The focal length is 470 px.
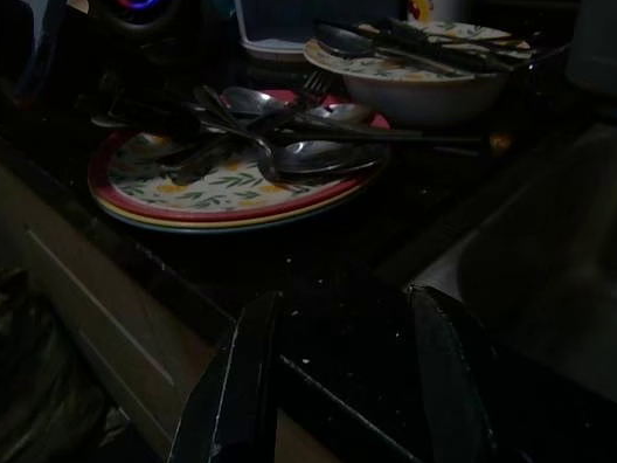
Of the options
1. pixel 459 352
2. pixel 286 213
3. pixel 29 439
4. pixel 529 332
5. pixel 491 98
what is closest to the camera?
pixel 459 352

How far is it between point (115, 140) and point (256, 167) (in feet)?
0.41

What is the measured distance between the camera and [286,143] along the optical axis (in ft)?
1.08

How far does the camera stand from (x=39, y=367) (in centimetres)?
103.3

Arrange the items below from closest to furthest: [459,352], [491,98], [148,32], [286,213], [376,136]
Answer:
1. [459,352]
2. [286,213]
3. [376,136]
4. [491,98]
5. [148,32]

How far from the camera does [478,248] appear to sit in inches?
12.64

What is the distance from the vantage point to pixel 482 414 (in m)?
0.07

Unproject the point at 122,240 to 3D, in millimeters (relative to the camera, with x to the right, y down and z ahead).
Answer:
(-120, 5, 303)

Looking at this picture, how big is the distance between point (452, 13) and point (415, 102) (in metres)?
0.30

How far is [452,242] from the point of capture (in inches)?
12.12

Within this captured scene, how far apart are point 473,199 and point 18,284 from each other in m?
1.05

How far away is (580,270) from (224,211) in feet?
1.36

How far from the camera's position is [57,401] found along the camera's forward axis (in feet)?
3.44

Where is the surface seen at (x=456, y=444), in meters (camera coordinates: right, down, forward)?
(0.023, 0.034, 0.074)

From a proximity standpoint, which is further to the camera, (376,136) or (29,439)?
(29,439)

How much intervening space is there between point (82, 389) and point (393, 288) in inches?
42.04

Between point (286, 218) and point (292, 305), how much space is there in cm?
4.9

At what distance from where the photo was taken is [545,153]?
39.8 centimetres

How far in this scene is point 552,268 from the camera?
1.597 ft

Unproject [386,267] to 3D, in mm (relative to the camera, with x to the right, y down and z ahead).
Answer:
(44, 20, 269)

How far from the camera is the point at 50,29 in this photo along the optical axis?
28.9cm

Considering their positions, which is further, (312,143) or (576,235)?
(576,235)

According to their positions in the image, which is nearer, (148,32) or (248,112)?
(248,112)
